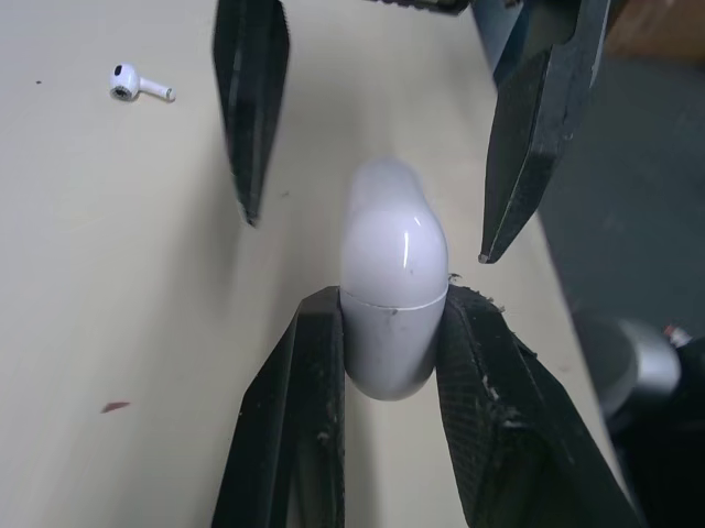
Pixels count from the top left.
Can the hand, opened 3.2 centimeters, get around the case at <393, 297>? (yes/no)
Yes.
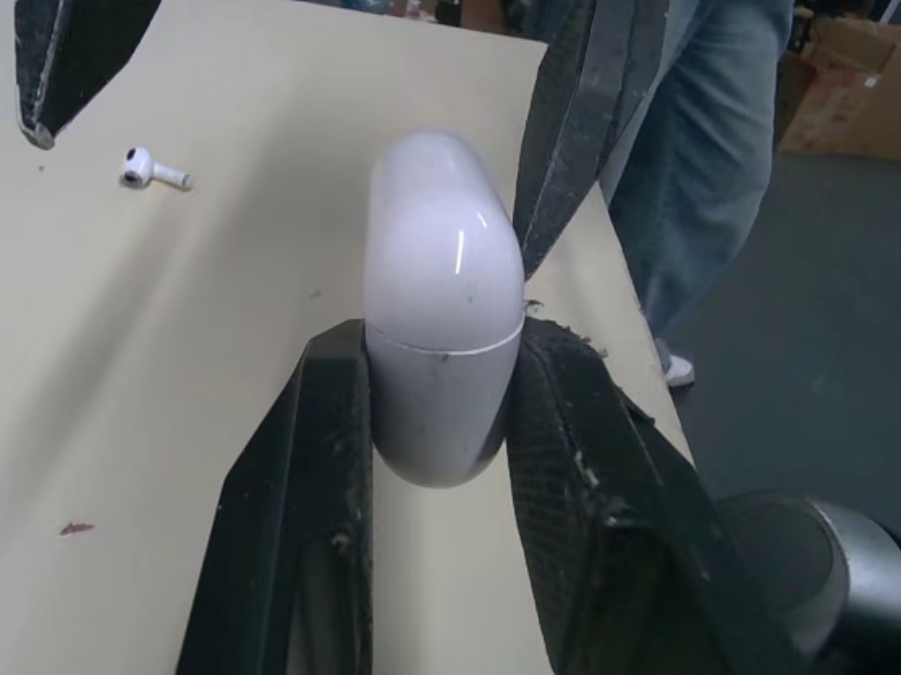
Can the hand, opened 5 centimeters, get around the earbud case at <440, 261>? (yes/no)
Yes.
